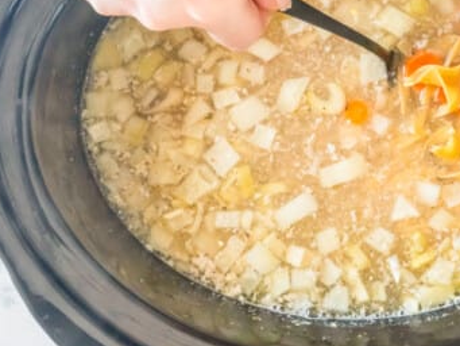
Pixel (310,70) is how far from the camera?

0.679 metres

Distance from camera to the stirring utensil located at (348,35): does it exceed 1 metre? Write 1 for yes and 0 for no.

0

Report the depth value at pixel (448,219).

0.681 metres

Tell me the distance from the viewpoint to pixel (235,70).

0.678 metres

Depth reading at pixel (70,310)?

0.602 metres

